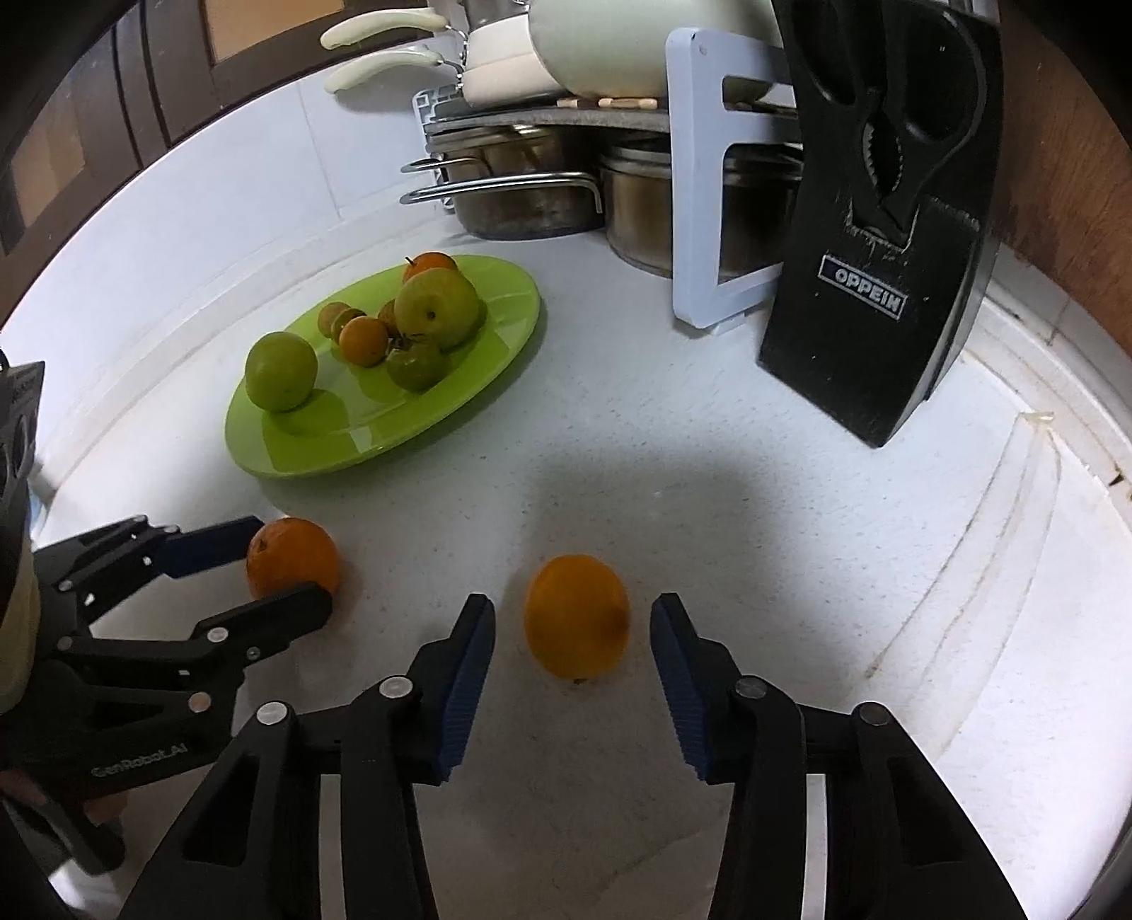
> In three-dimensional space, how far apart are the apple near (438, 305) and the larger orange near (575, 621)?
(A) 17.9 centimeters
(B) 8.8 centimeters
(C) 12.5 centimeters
(A) 17.9 centimeters
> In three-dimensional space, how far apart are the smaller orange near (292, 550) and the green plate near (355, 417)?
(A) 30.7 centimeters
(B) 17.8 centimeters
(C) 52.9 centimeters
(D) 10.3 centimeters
(D) 10.3 centimeters
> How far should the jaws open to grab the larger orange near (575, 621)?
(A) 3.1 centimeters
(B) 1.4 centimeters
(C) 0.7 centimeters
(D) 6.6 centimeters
(A) 3.1 centimeters
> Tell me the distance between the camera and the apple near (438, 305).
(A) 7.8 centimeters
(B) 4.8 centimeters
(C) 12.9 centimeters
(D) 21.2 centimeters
(D) 21.2 centimeters
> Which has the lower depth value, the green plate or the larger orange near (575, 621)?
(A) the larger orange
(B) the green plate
(A) the larger orange
